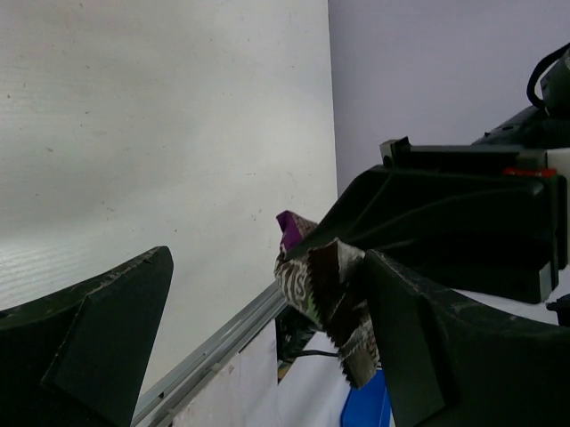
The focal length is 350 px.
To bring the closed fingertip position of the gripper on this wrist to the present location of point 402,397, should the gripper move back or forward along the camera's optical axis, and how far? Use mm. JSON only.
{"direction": "back", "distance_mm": 47}

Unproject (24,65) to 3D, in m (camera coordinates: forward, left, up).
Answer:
(0.199, 0.146, 0.087)

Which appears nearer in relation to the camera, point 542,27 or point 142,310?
point 142,310

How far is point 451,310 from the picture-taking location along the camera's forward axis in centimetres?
8.0

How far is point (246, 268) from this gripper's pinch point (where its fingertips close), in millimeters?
279

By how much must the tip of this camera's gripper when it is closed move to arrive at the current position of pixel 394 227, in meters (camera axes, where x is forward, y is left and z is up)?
(0.023, -0.063, 0.012)

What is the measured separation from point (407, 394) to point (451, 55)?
711 millimetres

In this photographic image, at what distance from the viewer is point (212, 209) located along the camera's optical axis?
14.20 inches

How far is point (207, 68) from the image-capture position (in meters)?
0.347

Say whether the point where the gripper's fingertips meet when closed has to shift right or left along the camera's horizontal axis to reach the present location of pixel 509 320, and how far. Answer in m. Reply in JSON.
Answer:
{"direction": "right", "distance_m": 0.054}

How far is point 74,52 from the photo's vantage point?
0.735ft

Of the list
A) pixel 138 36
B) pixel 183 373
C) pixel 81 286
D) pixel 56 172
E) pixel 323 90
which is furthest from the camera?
pixel 323 90

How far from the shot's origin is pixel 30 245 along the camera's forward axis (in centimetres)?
20.4

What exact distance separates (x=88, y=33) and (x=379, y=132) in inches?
23.84

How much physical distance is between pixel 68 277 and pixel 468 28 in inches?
28.84

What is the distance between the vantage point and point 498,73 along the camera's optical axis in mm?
623

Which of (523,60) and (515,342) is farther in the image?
(523,60)

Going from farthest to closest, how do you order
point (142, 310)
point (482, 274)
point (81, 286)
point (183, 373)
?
point (183, 373)
point (482, 274)
point (142, 310)
point (81, 286)

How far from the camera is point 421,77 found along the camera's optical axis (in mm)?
674

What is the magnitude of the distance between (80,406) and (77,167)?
0.187 metres

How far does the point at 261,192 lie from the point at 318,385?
43.9 centimetres

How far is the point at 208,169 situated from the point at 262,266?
0.161 meters

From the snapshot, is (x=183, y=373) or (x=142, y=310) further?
(x=183, y=373)

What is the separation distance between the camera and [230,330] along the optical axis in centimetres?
39.7

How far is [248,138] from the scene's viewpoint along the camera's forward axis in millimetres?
422

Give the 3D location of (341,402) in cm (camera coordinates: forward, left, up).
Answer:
(84.1, -15.3, -45.0)

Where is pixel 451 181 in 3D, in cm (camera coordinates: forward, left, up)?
(17.0, -8.5, 1.8)
